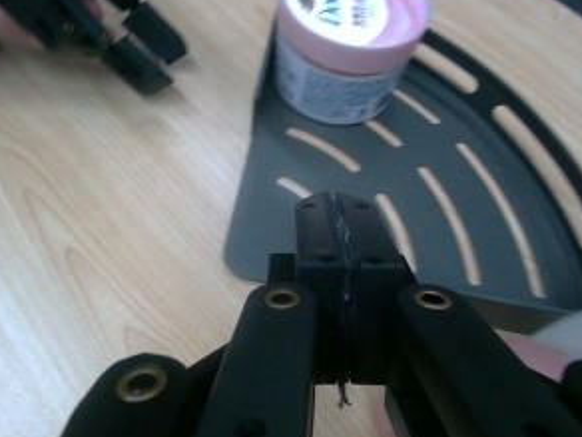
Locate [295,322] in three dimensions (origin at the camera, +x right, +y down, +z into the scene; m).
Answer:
(0.001, 0.017, 0.071)

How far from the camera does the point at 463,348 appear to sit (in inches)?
2.51

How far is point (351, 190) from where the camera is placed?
284 millimetres

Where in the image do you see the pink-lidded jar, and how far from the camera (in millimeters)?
(345, 40), 246 millimeters

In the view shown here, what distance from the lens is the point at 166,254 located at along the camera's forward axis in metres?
0.250

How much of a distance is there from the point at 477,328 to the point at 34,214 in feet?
0.839

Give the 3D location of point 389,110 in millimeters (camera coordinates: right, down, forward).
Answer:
(73, -80, 320)

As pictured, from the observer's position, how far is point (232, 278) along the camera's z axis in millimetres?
248

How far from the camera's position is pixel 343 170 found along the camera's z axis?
0.291 m

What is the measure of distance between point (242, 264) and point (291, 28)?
0.143 meters

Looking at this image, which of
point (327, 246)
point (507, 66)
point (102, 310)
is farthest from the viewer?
point (507, 66)

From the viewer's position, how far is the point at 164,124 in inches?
11.46

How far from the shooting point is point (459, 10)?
15.30 inches

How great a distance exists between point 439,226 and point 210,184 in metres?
0.149

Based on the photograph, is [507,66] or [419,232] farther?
[507,66]

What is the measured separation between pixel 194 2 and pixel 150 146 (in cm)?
14.7

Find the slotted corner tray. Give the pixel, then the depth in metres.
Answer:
(505,220), 0.286 metres

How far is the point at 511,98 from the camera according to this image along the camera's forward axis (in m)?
0.293

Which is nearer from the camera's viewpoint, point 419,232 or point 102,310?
point 102,310
